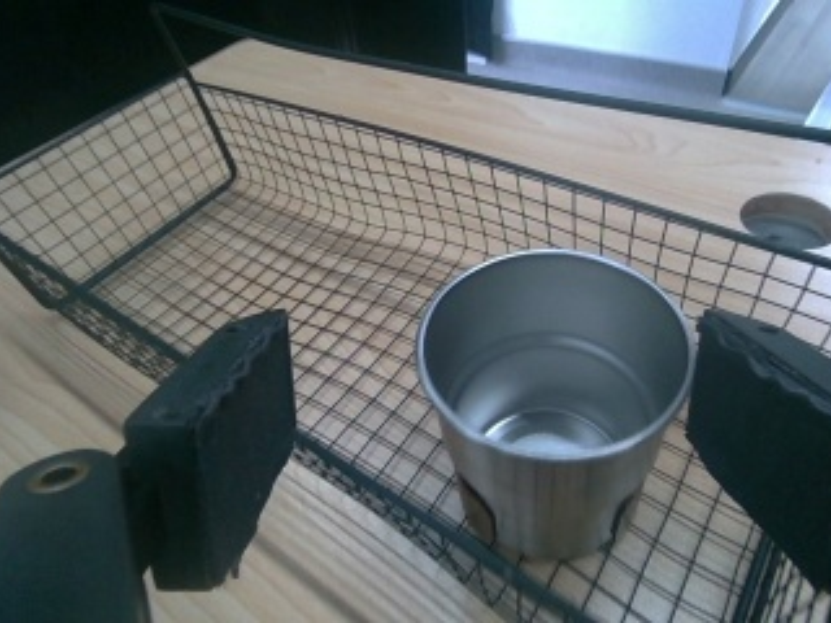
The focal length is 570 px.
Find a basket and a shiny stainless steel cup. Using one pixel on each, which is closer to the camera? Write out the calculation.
Basket: pixel (224, 203), depth ≈ 38.3 cm
Shiny stainless steel cup: pixel (557, 346), depth ≈ 21.8 cm
Comparison: 21.8 < 38.3
Closer to the camera: shiny stainless steel cup
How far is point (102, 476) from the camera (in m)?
0.060
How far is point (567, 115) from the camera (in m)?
0.415
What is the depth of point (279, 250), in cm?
34.2
